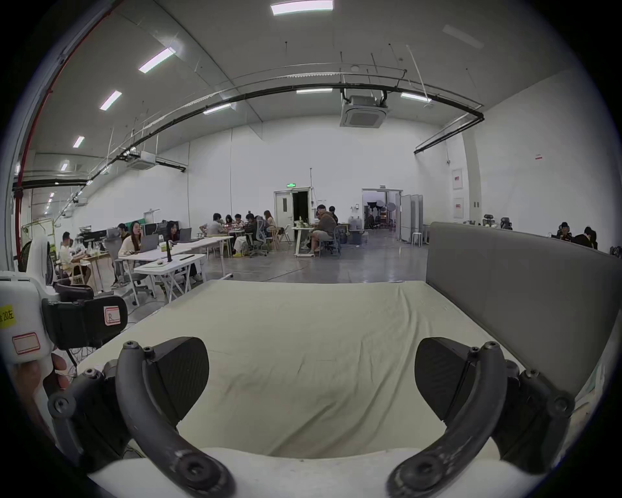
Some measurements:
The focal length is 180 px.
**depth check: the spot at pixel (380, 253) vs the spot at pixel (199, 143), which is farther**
spot at pixel (199, 143)

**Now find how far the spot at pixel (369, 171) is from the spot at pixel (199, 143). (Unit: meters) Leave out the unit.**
7.92

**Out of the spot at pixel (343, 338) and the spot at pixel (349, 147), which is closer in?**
spot at pixel (343, 338)

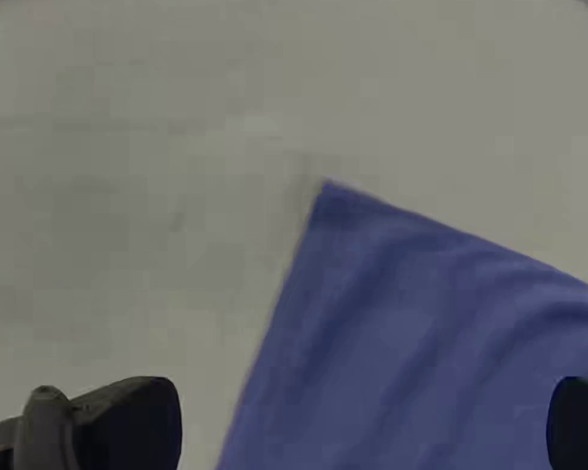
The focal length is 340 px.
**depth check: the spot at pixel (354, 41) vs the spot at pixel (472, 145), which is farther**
spot at pixel (354, 41)

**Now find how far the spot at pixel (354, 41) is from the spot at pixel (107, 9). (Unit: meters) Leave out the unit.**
0.37

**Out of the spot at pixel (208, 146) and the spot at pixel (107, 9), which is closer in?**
spot at pixel (208, 146)

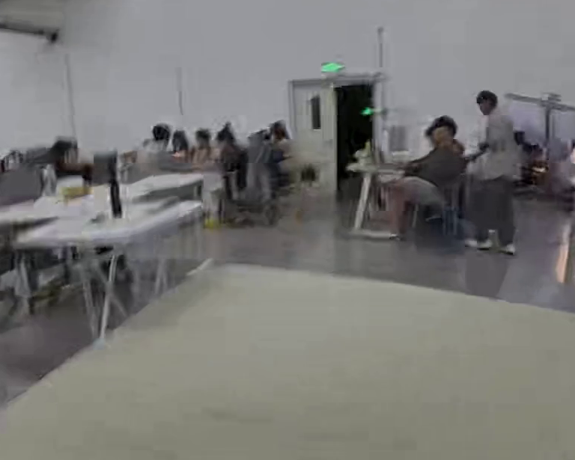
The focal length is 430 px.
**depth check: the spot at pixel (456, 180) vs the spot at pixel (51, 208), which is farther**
spot at pixel (456, 180)

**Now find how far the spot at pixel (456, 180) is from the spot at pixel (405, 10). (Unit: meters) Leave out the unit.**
3.86

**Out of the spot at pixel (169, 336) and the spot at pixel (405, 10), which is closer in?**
spot at pixel (169, 336)

